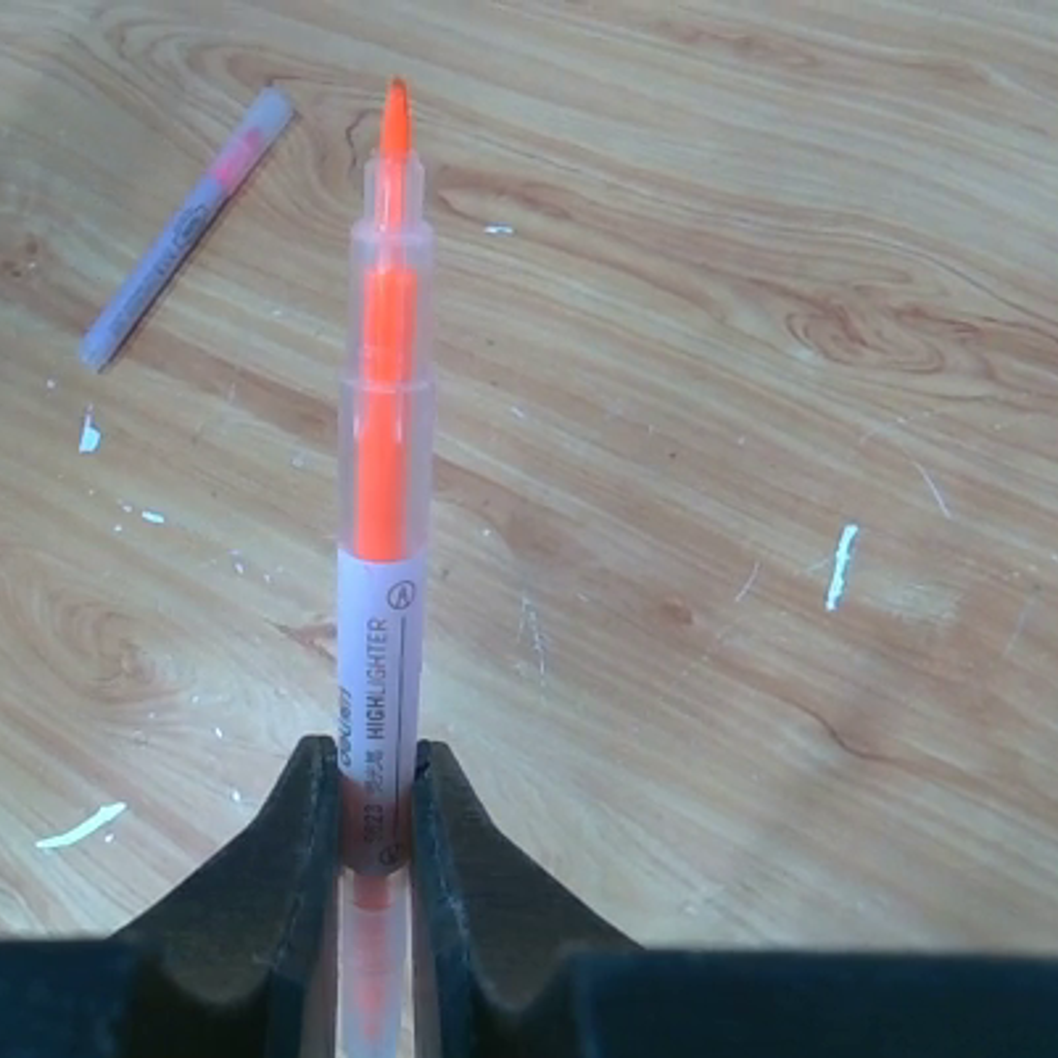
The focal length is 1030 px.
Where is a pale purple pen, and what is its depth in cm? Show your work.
Position in the image: (270, 112)
Endpoints: (87, 365), (283, 96)
Size in the image = √((283 − 87)² + (365 − 96)²) = 333 px
Physical size ≈ 12.0 cm
Distance from the camera = focal length × physical size ÷ size in the image = 1030 × 12.0 ÷ 333 = 37.1 cm
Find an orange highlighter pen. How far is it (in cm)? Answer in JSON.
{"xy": [386, 420], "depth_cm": 10.1}
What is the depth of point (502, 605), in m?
0.32
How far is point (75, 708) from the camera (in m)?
0.35
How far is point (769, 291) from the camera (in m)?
0.32
